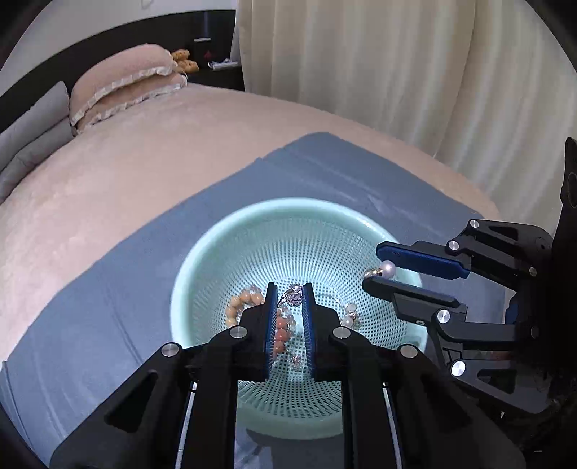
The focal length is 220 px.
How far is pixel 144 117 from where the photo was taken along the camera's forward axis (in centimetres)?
60.7

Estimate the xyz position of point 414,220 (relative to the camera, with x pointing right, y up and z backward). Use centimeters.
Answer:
(20.3, 2.0, -31.2)

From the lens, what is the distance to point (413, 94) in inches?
28.00

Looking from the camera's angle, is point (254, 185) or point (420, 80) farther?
point (420, 80)

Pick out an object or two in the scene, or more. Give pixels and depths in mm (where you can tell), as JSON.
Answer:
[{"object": "mint basket", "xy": [202, 253], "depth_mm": 175}, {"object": "crystal ring", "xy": [294, 295]}]

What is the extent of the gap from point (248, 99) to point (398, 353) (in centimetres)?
83.5

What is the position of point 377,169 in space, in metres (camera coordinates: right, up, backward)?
(0.179, 0.126, -0.400)

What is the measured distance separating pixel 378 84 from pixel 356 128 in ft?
1.661

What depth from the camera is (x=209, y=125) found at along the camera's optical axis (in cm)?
51.4

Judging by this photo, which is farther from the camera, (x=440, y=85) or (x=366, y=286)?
(x=440, y=85)

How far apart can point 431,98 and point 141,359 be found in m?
1.158

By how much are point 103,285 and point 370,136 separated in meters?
0.654

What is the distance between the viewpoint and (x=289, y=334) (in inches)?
7.93

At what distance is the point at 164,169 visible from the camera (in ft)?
1.216

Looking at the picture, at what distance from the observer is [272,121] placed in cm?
54.0

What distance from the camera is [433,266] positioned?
108 millimetres

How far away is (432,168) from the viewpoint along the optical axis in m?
0.454

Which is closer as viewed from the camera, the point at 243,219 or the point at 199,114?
the point at 243,219
